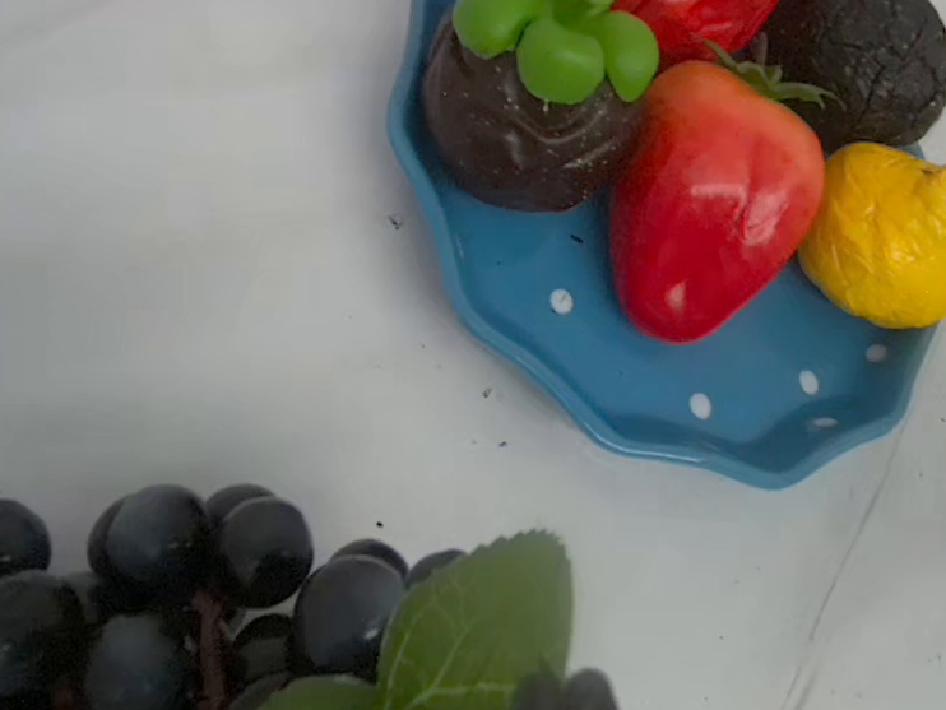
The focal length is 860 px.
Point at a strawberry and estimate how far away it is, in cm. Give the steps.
Pixel: (717, 198)
Edges: (669, 341), (759, 64)
Apparent size = √((759 − 669)² + (341 − 64)²) = 291 px
Actual size ≈ 7.6 cm
Depth = focal length × actual size / apparent size = 860 × 7.6 / 291 = 22.5 cm
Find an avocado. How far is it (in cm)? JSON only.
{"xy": [852, 32], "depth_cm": 26.8}
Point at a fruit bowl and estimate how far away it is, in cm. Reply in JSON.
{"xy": [775, 394], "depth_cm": 26.5}
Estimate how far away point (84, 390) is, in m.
0.196
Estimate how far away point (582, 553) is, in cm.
23.0
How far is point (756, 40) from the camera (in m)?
0.259
